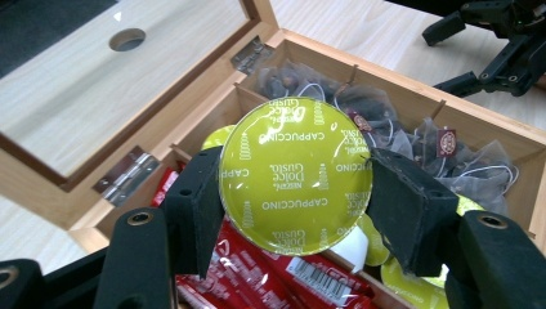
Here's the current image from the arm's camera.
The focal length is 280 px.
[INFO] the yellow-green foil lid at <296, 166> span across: 47 mm.
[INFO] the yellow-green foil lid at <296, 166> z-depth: 82 mm.
